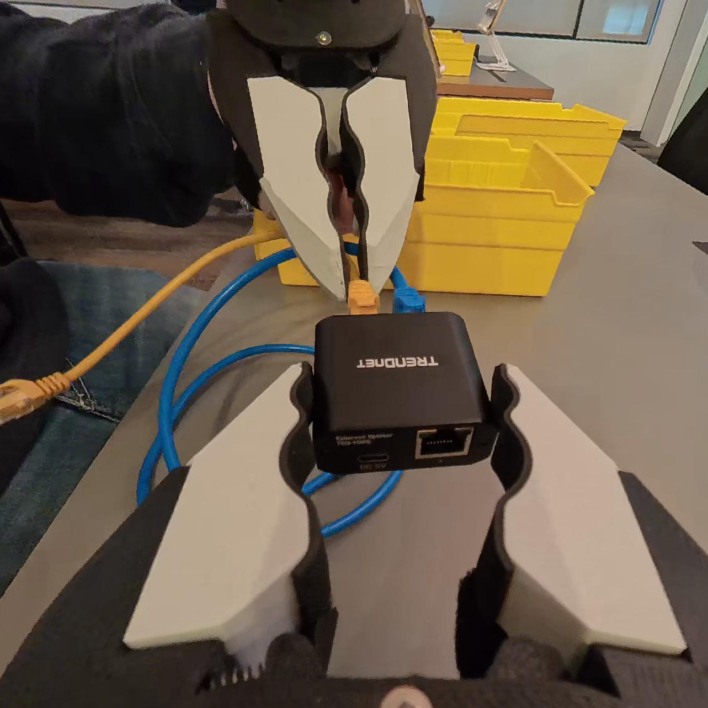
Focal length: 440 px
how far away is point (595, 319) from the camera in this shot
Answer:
approx. 16.0 in
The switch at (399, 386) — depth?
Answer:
approx. 5.1 in
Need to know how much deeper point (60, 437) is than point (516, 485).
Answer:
approx. 9.0 in
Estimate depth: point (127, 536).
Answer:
approx. 3.0 in
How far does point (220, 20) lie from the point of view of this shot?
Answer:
approx. 8.0 in
